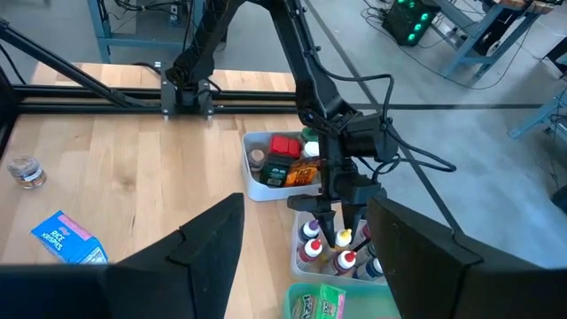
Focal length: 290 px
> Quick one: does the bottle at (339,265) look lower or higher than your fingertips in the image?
Lower
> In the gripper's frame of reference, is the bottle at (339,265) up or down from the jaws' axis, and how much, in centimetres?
Down by 29.6 cm
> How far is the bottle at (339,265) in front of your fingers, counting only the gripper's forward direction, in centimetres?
Approximately 30.7 cm
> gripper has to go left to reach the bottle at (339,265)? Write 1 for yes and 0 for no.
0
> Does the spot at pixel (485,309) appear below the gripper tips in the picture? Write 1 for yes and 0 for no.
1
